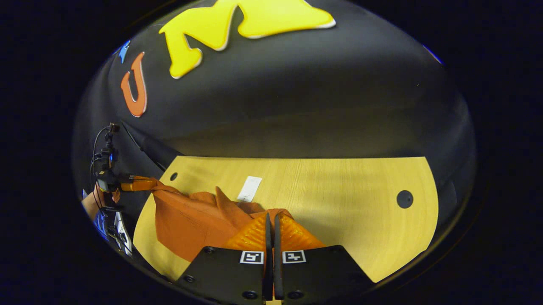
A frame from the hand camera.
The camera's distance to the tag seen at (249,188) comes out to 0.365 metres.
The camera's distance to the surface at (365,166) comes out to 0.305 metres.
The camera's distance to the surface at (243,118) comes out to 0.253 metres.
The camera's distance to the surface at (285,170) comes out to 0.376 metres.
